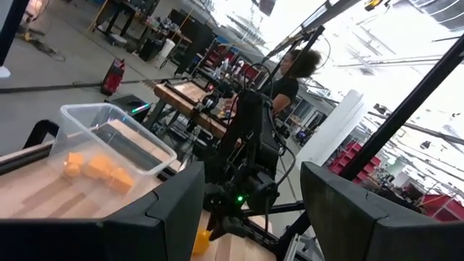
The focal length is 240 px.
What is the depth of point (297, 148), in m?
5.344
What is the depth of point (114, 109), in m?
0.675
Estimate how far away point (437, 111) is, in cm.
399.4
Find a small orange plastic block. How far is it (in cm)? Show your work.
Location: (121, 181)
Edge pixels: (111, 172), (128, 190)
Span in the image = sqrt((128 - 111)^2 + (190 - 172)^2) = 25 px
Real span ≈ 5.4 cm
Depth = focal length * real span / span in the image = 240 * 5.4 / 25 = 51.8 cm
